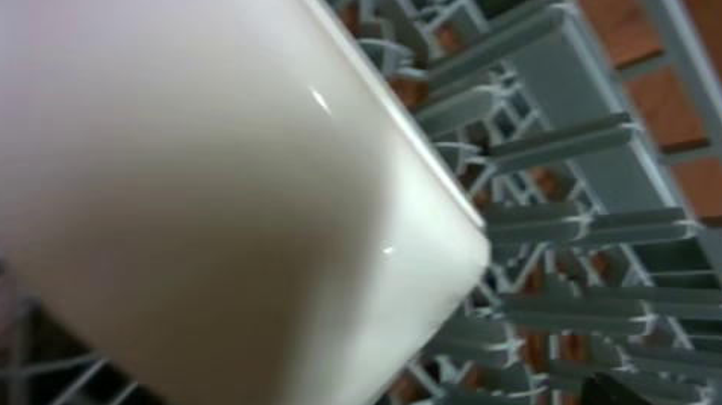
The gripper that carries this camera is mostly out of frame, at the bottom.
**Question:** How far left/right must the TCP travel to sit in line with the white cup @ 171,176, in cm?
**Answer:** Left by 3.4 cm

